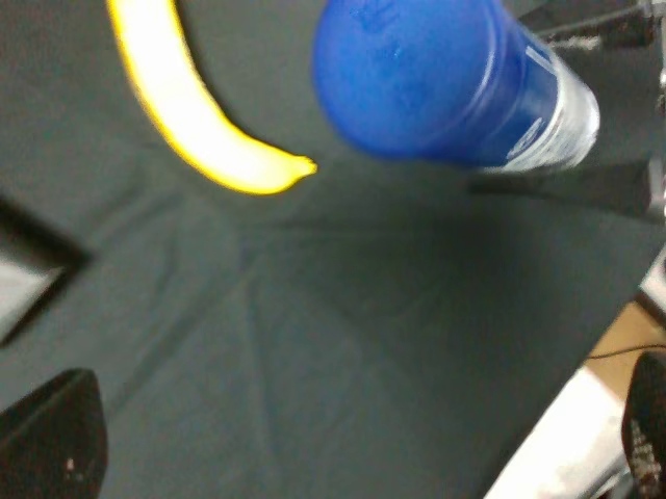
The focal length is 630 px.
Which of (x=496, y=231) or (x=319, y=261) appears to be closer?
(x=319, y=261)

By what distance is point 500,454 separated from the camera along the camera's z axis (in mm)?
457

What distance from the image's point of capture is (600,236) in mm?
502

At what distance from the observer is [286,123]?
0.425m

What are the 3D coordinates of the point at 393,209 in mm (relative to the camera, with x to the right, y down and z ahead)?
(44, -26, 446)

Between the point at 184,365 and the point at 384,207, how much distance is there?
0.171m

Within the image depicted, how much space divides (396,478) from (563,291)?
0.621 ft

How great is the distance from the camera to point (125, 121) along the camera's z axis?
0.393 meters

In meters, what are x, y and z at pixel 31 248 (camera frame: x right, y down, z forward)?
(-0.166, 0.002, 0.352)

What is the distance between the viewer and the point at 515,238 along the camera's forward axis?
18.75 inches

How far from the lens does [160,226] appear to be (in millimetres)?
394

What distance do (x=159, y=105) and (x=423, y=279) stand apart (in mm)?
210

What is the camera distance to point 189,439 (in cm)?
39.0

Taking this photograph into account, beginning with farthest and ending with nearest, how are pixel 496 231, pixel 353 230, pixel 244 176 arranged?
pixel 496 231
pixel 353 230
pixel 244 176

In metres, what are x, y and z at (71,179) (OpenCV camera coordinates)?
(-0.155, -0.040, 0.380)

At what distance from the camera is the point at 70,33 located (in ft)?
1.268

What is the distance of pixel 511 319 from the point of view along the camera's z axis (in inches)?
18.47

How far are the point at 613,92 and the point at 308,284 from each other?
30.3 cm

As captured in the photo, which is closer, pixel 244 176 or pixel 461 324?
pixel 244 176

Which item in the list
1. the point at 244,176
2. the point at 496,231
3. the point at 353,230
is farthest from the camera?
the point at 496,231

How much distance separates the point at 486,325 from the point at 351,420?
122 mm

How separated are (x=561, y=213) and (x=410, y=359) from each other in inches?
6.63

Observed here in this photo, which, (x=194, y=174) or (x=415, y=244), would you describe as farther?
(x=415, y=244)
